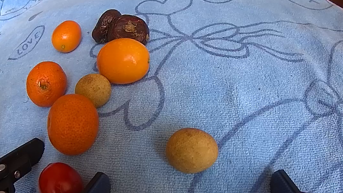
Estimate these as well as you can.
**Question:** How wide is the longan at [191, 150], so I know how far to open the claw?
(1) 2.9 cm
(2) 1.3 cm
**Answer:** (1)

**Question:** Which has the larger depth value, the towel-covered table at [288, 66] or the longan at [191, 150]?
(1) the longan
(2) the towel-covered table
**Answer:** (2)

